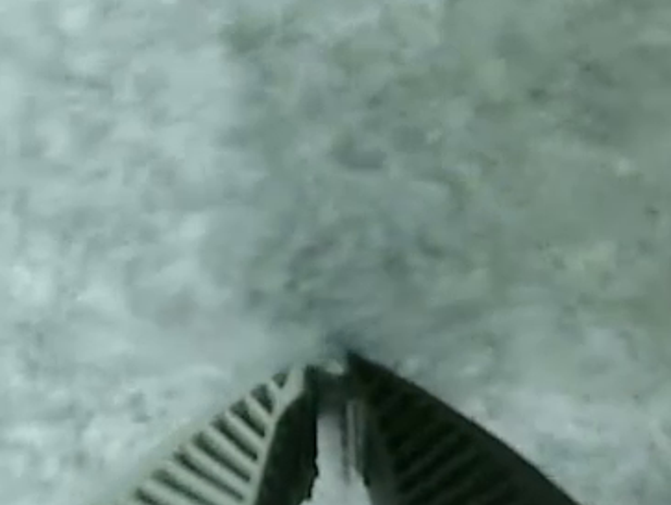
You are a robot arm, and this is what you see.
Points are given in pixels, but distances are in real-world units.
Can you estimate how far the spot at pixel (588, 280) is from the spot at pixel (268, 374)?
Straight line: 4.4 centimeters.
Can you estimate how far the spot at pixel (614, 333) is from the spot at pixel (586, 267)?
Straight line: 1.1 centimeters.
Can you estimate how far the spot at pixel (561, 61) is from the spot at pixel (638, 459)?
Straight line: 5.9 centimeters.
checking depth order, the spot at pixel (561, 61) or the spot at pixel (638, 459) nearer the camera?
Should be the spot at pixel (561, 61).
